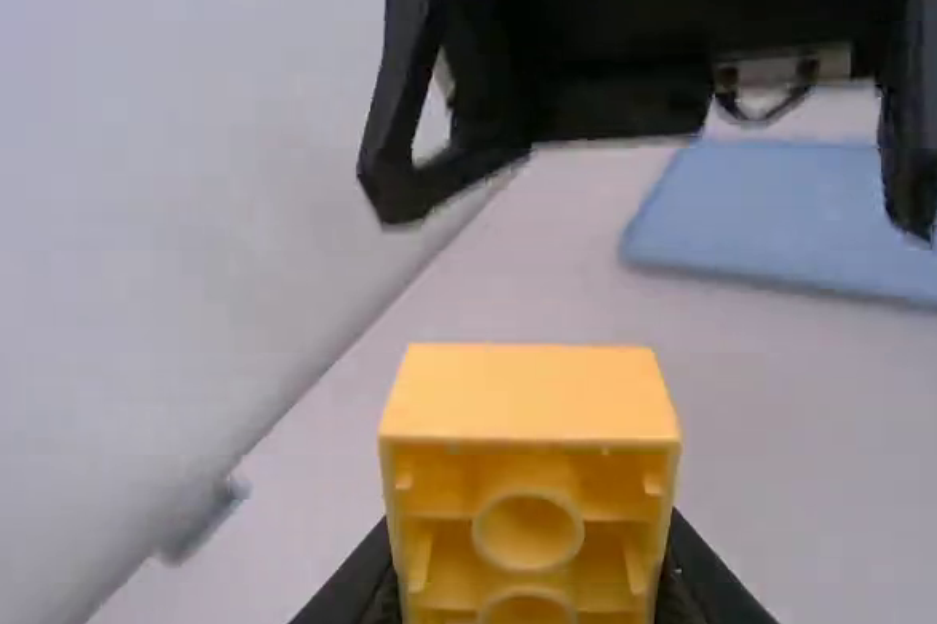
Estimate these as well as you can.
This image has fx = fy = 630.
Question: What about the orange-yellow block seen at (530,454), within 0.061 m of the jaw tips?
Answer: yes

